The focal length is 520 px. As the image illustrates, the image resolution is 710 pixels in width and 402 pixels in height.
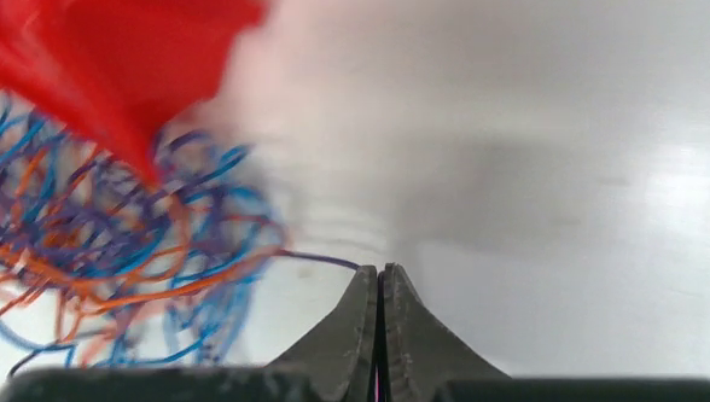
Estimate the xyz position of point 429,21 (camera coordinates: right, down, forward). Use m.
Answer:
(0.022, -0.053, 0.153)

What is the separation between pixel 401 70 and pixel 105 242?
0.431 feet

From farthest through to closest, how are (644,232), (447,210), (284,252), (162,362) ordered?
(162,362), (284,252), (447,210), (644,232)

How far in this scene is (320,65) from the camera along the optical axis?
16.8 cm

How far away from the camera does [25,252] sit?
0.22m

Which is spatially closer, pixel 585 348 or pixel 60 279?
pixel 585 348

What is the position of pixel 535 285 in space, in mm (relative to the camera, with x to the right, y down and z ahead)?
(54, 25, 152)

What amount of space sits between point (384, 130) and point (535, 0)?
0.06m

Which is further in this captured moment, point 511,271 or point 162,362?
point 162,362

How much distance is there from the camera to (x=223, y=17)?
0.16 m

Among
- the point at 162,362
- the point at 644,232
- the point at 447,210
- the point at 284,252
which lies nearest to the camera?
the point at 644,232

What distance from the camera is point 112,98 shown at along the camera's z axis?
5.42 inches

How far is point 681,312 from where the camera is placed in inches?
5.42

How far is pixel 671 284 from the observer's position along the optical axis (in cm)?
13.8

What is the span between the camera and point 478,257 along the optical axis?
0.16 meters

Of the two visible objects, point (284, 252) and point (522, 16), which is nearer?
point (522, 16)

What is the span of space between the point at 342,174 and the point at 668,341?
0.11m

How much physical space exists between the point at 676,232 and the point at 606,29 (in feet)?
0.19

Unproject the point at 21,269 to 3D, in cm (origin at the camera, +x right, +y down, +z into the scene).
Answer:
(-13.8, 2.8, 22.2)

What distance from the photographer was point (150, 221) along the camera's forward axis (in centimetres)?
19.8

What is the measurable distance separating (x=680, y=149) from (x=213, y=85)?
0.468 ft

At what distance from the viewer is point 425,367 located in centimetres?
7.6
